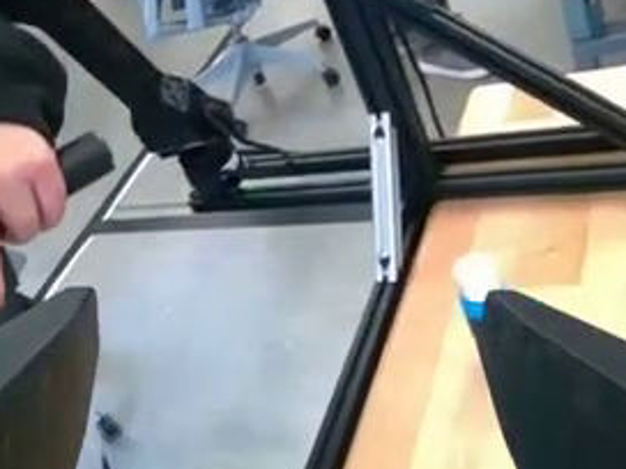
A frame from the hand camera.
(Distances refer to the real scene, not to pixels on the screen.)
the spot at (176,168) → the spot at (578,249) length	2.23 m
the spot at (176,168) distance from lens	2.73 m
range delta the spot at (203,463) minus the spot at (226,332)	-0.30 m
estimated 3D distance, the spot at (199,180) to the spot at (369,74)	0.27 m
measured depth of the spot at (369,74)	0.66 m
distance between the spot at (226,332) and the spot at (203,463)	0.39 m
